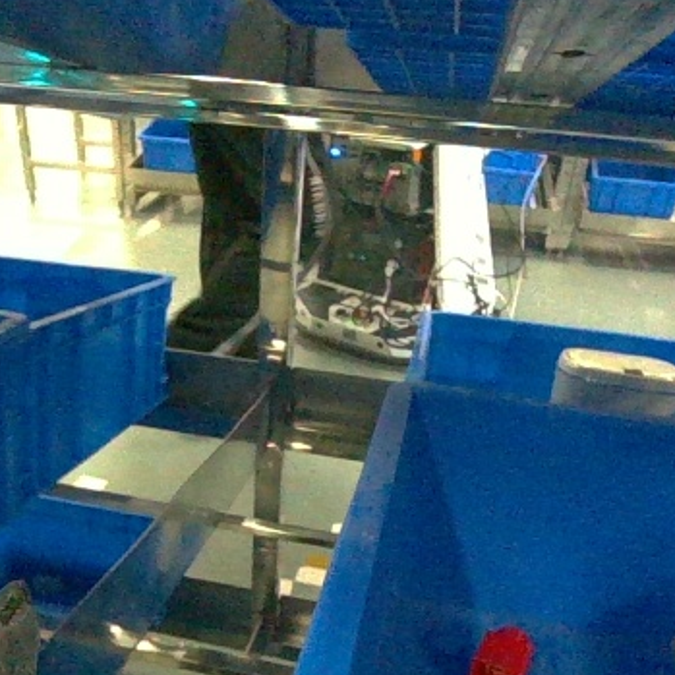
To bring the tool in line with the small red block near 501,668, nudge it right.
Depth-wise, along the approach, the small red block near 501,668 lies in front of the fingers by 27.0 cm.
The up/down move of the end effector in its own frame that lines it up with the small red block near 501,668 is 29.7 cm down.
